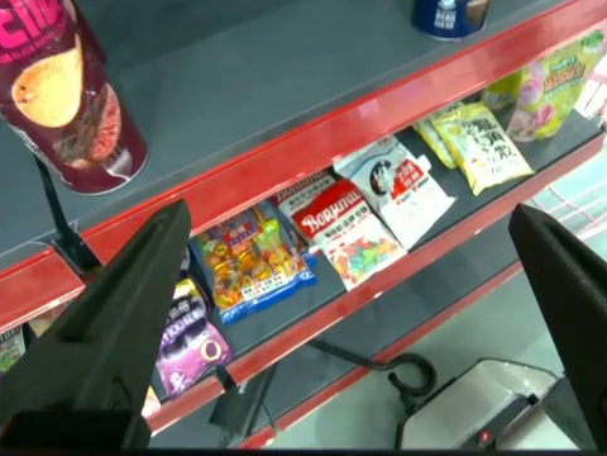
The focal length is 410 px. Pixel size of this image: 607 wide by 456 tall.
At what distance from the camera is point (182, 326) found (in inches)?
25.90

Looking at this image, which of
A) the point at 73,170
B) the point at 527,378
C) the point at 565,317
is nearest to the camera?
the point at 565,317

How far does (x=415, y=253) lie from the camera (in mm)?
721

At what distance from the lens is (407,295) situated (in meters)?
1.10

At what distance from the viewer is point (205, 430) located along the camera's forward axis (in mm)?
939

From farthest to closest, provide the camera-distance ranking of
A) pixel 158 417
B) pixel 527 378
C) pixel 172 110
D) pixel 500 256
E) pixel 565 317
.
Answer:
1. pixel 500 256
2. pixel 527 378
3. pixel 158 417
4. pixel 172 110
5. pixel 565 317

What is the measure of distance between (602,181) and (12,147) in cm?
158.8

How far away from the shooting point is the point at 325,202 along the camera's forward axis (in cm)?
72.8

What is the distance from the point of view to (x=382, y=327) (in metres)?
1.06

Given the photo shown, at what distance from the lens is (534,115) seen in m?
0.78

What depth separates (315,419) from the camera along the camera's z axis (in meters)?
1.01

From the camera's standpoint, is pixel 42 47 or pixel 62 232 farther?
pixel 62 232

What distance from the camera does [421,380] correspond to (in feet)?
3.56

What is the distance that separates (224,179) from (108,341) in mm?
237

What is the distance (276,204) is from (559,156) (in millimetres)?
572

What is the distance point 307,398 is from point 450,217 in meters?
0.56

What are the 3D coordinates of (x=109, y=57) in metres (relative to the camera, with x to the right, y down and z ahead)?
(-0.176, -0.155, 0.387)

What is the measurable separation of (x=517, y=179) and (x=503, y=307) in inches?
21.50

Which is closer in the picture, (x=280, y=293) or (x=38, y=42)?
(x=38, y=42)

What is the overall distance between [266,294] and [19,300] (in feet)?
1.32

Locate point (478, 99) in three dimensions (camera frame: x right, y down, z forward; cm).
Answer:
(37.7, -27.6, 87.8)

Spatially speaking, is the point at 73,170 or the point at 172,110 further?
the point at 172,110

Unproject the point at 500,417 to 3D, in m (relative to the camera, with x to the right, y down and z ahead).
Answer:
(0.397, 0.382, 0.811)
